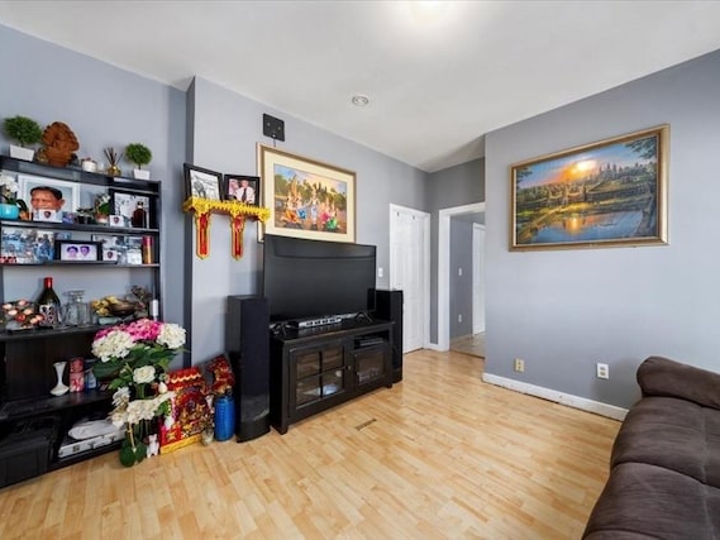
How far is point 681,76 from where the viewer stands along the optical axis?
1.96m

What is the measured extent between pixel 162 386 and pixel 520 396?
297 centimetres

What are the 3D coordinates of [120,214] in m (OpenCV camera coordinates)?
(-1.71, -0.40, 2.20)

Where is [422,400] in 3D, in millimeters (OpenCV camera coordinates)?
(595, 1219, 2672)

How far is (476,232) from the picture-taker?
5224mm

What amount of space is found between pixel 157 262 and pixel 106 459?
1303mm

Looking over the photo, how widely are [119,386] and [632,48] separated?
395 centimetres

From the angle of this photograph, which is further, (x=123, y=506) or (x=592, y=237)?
(x=592, y=237)

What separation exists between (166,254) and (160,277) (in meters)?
0.24

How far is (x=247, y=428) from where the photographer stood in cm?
209

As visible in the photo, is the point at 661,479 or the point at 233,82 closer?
the point at 661,479

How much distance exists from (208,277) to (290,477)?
1550 millimetres

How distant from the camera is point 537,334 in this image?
270 cm

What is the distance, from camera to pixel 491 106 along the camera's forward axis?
2593mm

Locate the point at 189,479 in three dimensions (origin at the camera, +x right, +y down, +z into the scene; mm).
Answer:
(-969, 1206, 1727)

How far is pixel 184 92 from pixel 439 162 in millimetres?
2985

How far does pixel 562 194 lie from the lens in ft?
8.28

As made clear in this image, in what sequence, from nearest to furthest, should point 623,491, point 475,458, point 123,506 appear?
1. point 623,491
2. point 123,506
3. point 475,458

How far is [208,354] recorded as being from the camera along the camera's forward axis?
94.7 inches

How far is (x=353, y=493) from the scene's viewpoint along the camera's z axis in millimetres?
1578

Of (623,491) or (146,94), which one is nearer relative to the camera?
(623,491)

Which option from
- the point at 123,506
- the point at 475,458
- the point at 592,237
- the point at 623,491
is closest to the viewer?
the point at 623,491

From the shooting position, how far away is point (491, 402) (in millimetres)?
2579
